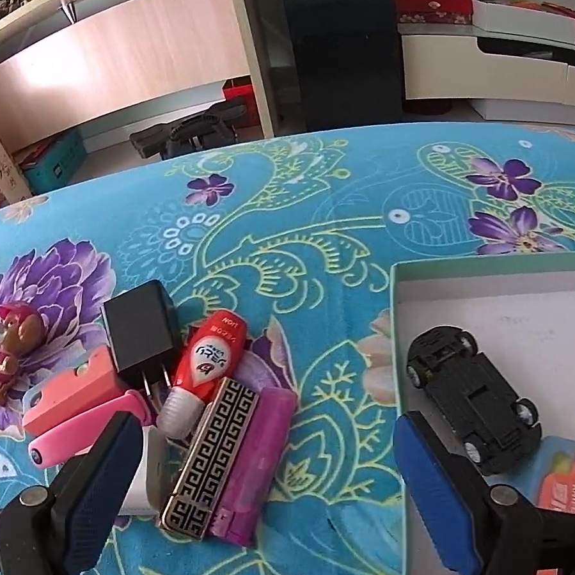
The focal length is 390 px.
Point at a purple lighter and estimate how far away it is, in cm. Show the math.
Pixel: (261, 449)
Endpoints: (236, 458), (276, 472)
Span in the image = √((276 − 236)² + (472 − 458)²) = 42 px
Physical span ≈ 1.9 cm
Distance from the camera = focal length × physical span ÷ span in the image = 390 × 1.9 ÷ 42 = 17.6 cm
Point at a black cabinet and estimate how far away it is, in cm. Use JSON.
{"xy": [334, 21], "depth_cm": 88.0}
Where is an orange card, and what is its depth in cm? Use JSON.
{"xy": [571, 481], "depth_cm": 11.2}
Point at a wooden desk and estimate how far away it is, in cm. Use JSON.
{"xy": [114, 47], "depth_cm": 105.6}
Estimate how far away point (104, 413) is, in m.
0.169
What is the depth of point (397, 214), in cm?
25.8
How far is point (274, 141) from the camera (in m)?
0.353
